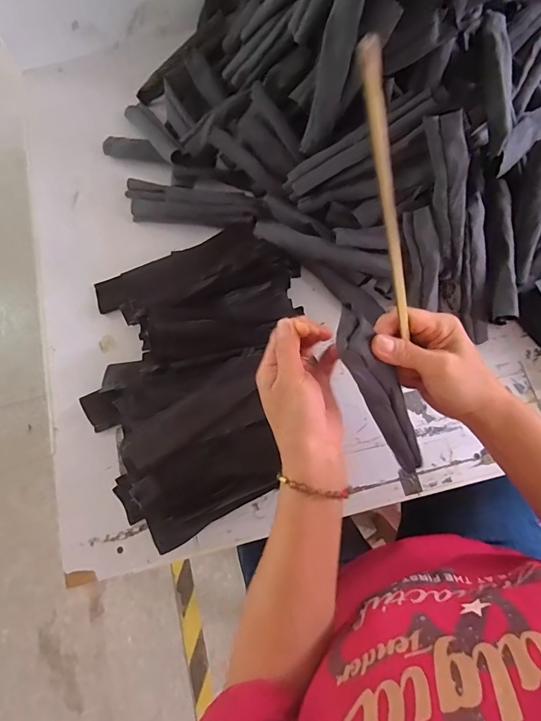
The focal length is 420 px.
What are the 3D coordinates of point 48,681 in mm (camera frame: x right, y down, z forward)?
(-608, 884, 1153)

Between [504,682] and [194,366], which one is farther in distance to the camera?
[194,366]

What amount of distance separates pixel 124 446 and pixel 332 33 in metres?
0.512

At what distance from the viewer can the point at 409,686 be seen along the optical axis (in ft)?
0.777

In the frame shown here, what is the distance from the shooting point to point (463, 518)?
54.7 cm

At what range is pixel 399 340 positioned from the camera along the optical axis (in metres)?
0.352

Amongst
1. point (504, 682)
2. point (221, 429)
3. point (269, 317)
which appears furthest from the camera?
point (269, 317)

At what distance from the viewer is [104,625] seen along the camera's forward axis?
1.190m

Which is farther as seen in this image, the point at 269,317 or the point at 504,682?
the point at 269,317

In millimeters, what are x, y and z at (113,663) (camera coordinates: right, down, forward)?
(-434, 844, 1163)

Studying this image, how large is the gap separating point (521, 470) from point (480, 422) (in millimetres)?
55

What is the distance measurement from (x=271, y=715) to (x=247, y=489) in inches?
8.80

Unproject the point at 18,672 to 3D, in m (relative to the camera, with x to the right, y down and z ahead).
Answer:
(-0.710, 0.885, 1.192)

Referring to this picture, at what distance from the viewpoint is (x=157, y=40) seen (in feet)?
2.563

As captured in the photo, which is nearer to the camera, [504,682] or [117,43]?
[504,682]

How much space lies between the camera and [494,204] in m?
0.528

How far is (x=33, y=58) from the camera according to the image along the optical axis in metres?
0.770

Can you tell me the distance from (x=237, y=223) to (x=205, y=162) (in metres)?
0.124

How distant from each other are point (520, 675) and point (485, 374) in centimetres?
21.0

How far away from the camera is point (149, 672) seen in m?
1.153

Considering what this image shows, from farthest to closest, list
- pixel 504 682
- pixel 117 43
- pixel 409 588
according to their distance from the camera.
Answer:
pixel 117 43 > pixel 409 588 > pixel 504 682

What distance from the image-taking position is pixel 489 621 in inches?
10.35

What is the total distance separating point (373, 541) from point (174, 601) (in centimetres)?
60.3
